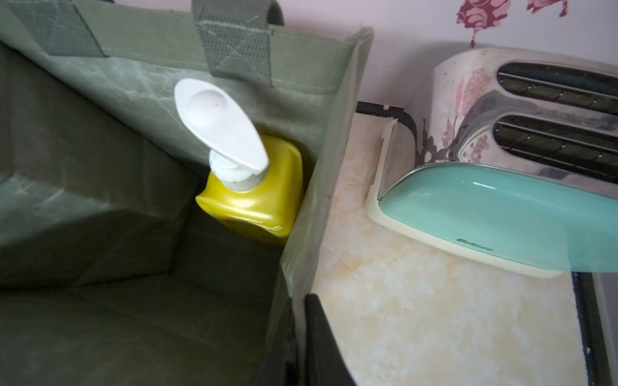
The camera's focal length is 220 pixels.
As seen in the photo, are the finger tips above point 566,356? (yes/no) Yes.
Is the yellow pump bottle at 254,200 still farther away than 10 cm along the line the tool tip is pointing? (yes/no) No.
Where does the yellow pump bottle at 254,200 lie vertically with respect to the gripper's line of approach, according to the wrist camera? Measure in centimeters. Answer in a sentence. Nudge it 0.8 cm up.
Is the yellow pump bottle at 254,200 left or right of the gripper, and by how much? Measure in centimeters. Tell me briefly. Looks like 3.6 cm left.
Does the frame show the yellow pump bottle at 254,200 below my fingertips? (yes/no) No.
